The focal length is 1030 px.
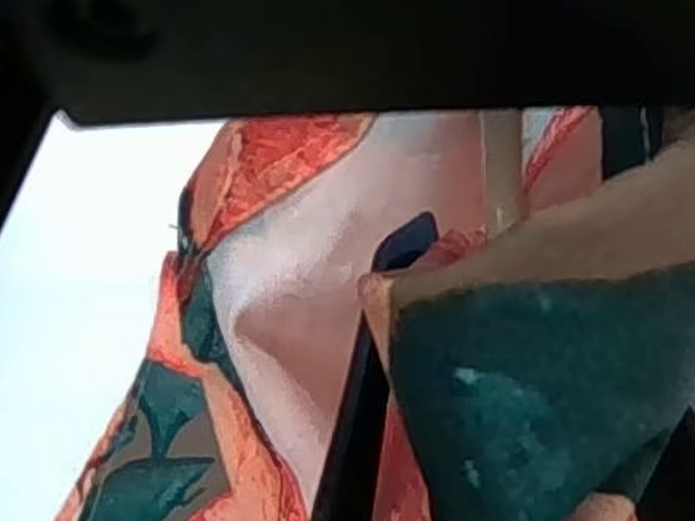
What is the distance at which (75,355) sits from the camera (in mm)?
469

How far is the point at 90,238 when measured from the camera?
0.511m

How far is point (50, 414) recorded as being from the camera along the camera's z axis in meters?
0.453

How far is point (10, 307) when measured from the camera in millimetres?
496

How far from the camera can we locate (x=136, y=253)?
19.58 inches
